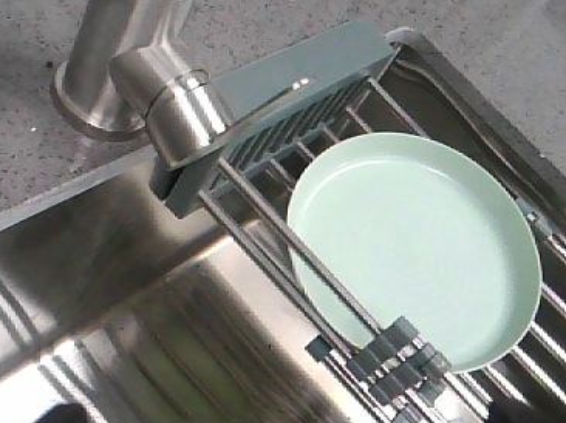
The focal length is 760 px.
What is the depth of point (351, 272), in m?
0.53
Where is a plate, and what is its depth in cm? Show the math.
Pixel: (418, 247)
Edge pixels: (336, 143), (518, 338)
Size in the image = sqrt((518 - 336)^2 + (338 - 143)^2) = 267 px
Actual size: about 18.5 cm
Depth = focal length * actual size / size in the image = 760 * 18.5 / 267 = 52.7 cm
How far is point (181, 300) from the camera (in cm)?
59.9
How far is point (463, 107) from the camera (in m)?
0.61
